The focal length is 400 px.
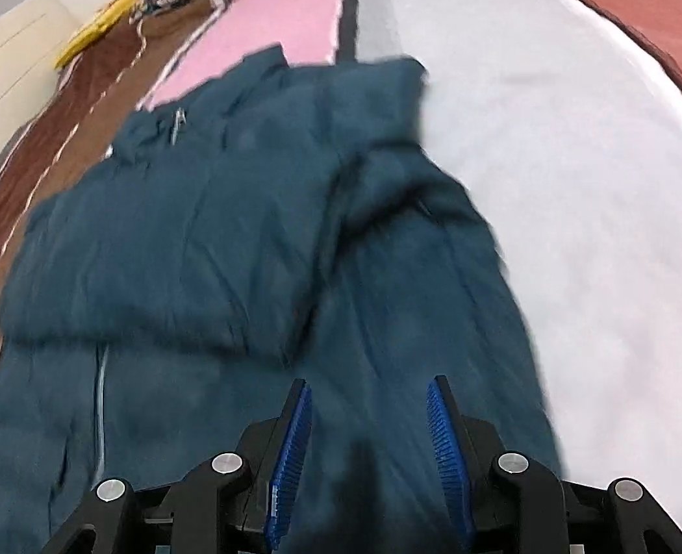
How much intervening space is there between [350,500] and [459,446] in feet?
0.351

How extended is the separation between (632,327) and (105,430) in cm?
34.1

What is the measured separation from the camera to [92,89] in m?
1.007

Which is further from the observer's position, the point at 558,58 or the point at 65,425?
the point at 558,58

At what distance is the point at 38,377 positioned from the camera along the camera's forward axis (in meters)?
0.294

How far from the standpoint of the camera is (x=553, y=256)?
205mm

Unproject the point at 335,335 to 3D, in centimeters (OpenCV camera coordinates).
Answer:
(-0.3, 3.3, 22.4)

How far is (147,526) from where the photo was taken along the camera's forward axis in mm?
63

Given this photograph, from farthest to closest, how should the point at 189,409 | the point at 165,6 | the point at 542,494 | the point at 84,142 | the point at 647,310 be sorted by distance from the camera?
the point at 165,6
the point at 84,142
the point at 189,409
the point at 647,310
the point at 542,494

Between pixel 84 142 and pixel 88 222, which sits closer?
pixel 88 222

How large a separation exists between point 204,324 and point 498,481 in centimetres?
19.4

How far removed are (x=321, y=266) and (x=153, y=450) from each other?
158 mm

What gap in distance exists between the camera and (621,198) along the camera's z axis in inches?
8.23

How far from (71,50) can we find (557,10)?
1.673m

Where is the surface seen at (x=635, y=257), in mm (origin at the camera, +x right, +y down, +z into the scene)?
(168, -14, 186)

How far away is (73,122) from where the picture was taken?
855 mm

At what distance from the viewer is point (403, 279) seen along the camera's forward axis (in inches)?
9.07

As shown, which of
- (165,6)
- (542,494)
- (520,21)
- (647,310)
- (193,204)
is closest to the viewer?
(542,494)

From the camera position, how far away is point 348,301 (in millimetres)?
233

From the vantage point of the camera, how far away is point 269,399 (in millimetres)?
213

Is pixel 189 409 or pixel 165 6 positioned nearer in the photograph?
pixel 189 409

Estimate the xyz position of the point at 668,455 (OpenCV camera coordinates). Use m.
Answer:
(0.151, 0.082, 0.126)

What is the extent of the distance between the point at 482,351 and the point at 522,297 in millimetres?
41
